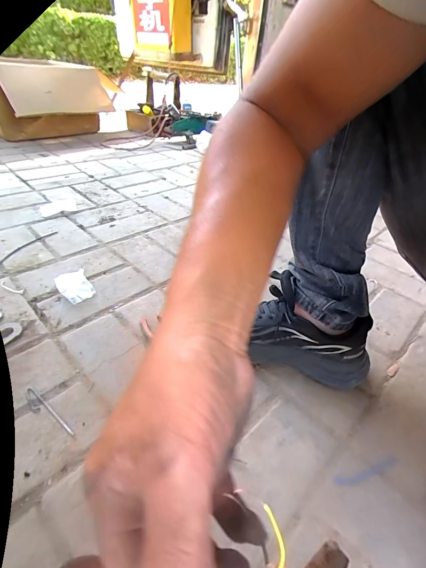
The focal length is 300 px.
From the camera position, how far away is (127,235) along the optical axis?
2.448 feet

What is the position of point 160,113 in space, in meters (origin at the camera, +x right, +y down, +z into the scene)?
(-0.275, -0.903, 1.587)

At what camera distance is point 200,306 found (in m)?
0.151

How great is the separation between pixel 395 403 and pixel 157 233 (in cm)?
61.0

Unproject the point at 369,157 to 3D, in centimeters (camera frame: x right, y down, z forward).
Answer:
(16.3, -13.3, 31.4)

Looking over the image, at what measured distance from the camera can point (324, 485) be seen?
352 mm

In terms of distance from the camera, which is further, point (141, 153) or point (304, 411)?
point (141, 153)

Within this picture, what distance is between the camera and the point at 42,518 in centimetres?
29.6

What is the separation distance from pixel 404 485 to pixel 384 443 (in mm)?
49

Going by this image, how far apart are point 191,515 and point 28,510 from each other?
0.310 metres

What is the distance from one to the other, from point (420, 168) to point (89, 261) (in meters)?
0.589

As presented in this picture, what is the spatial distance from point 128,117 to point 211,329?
176.3 centimetres

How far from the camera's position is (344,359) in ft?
1.413

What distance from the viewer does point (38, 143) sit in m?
1.285

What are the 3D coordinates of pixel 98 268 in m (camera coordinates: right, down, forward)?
(-0.240, -0.033, 0.627)

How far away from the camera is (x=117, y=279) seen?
60.7cm

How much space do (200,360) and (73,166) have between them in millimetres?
1228

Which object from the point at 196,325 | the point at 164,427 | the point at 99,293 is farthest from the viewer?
the point at 99,293

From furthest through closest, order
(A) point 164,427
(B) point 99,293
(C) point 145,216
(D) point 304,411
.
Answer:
(C) point 145,216 → (B) point 99,293 → (D) point 304,411 → (A) point 164,427

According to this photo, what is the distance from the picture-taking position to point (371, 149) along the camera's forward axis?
310mm

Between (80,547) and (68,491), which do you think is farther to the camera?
(68,491)

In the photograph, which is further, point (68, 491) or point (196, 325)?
point (68, 491)

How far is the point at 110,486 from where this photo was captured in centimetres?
11.9
